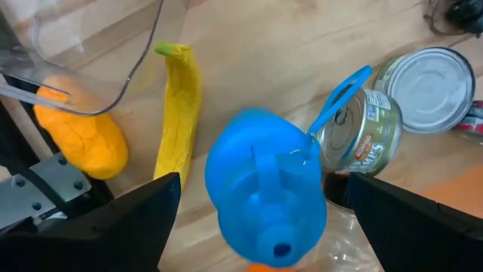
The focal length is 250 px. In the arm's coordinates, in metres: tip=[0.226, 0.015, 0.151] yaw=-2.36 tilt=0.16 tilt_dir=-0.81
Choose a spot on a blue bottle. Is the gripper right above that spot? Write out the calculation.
Blue bottle: pixel (264, 169)
Where the gripper would land: (266, 180)
Error right in the image ≈ -0.002 m
Error up in the image ≈ 0.009 m
Image right, in the arm's axes = (cos(yaw), sin(yaw)) = (cos(-2.36), sin(-2.36)) = (-0.710, -0.704)
Image up, in the arm's axes = (-sin(yaw), cos(yaw)) = (0.704, -0.710)
Move = error right × image right + error up × image up = -0.002 × (-0.710, -0.704) + 0.009 × (0.704, -0.710) = (0.008, -0.005) m
Target = tip + move = (0.226, 0.015) + (0.008, -0.005) = (0.234, 0.010) m
Distance to move = √(0.008² + (-0.005)²) = 0.009 m
Lined up (within 0.02 m)? 0.009 < 0.02, so yes
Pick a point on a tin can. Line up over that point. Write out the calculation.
Tin can: pixel (359, 135)
Where the gripper would land: (266, 180)
Error right in the image ≈ 0.082 m
Error up in the image ≈ 0.005 m
Image right, in the arm's axes = (cos(yaw), sin(yaw)) = (cos(-2.36), sin(-2.36)) = (-0.710, -0.704)
Image up, in the arm's axes = (-sin(yaw), cos(yaw)) = (0.704, -0.710)
Move = error right × image right + error up × image up = 0.082 × (-0.710, -0.704) + 0.005 × (0.704, -0.710) = (-0.055, -0.061) m
Target = tip + move = (0.226, 0.015) + (-0.055, -0.061) = (0.171, -0.046) m
Distance to move = √((-0.055)² + (-0.061)²) = 0.082 m
Lined up to begin with (within 0.02 m)? 0.082 ≥ 0.02, so no
